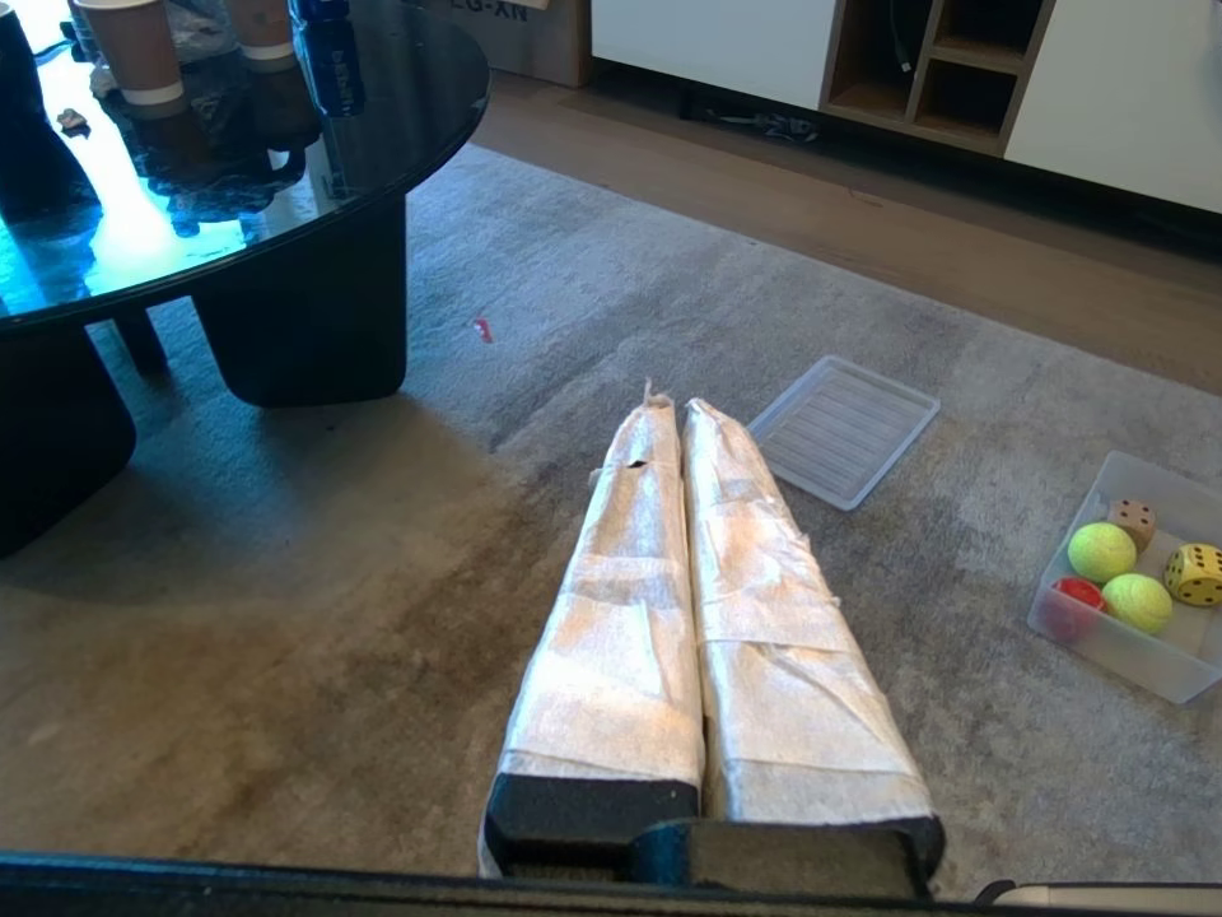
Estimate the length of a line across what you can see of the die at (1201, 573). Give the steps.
Actual span ≈ 6.8 cm
Edges: (1189, 604), (1213, 547)
Apparent span = sqrt((1213 - 1189)^2 + (604 - 547)^2) = 62 px
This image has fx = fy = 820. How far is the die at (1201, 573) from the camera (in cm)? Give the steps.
Distance = focal length * actual span / apparent span = 820 * 6.8 / 62 = 89.9 cm
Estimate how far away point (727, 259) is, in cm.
146.1
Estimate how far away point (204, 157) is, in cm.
76.4
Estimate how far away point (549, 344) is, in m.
1.27
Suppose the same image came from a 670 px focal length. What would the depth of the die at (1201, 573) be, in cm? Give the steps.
Distance = focal length * actual span / apparent span = 670 * 6.8 / 62 = 73.5 cm
